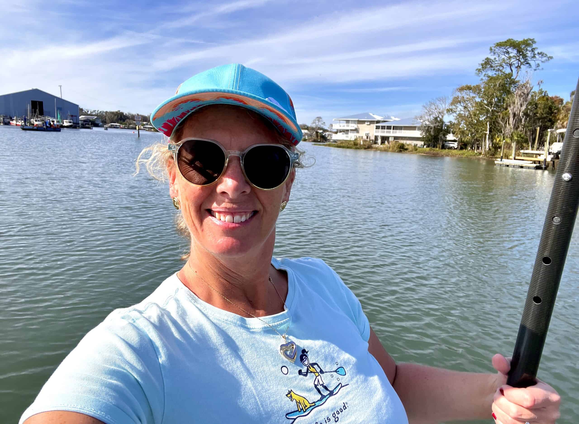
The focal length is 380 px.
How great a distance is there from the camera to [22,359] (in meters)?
4.99

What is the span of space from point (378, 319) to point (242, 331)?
19.2ft

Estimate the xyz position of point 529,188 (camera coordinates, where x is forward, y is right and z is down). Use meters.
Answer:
(24.17, 15.44, -1.50)

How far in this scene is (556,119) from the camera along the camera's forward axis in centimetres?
4972

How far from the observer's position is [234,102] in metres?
1.42

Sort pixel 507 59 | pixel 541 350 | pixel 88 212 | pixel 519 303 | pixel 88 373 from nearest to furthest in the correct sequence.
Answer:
1. pixel 88 373
2. pixel 541 350
3. pixel 519 303
4. pixel 88 212
5. pixel 507 59

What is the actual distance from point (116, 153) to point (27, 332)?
1382 inches

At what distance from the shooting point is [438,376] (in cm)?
194

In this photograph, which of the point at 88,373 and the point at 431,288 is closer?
the point at 88,373

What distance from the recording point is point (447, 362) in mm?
5652

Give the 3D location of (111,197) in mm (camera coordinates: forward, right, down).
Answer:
(14844, -7025, -563)

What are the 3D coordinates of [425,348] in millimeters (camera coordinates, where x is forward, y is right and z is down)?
(5953, 2154, 2170)

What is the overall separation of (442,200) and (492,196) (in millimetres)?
3598

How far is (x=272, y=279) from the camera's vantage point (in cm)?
183

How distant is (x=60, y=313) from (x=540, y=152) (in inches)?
1869

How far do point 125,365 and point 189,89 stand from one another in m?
0.96

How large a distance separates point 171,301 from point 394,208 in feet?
52.7

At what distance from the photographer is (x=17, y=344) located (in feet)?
17.3

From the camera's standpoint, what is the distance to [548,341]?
6.32 m

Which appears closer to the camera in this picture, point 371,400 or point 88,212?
point 371,400

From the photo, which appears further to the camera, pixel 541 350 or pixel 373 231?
pixel 373 231

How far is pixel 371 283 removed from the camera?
324 inches

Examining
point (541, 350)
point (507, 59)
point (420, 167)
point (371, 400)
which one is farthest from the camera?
point (507, 59)
